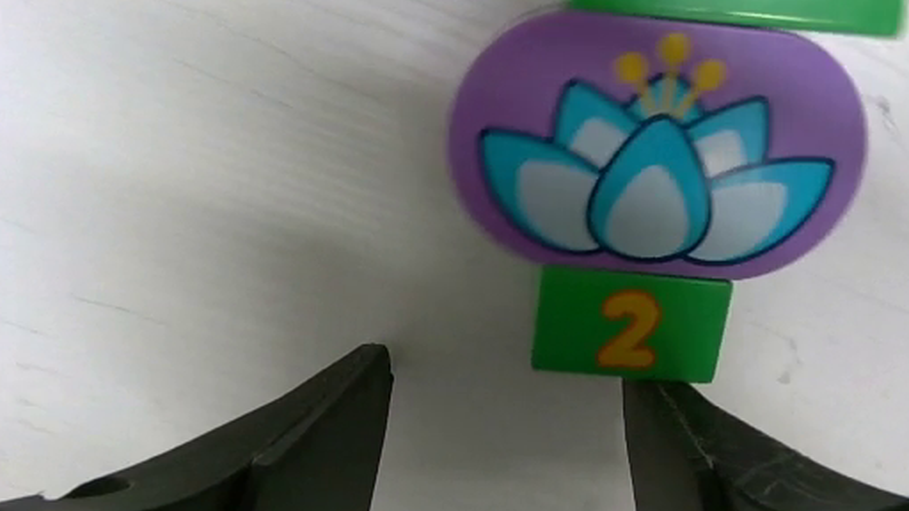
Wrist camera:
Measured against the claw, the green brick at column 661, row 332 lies right.
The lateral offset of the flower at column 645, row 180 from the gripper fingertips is 2 cm right.
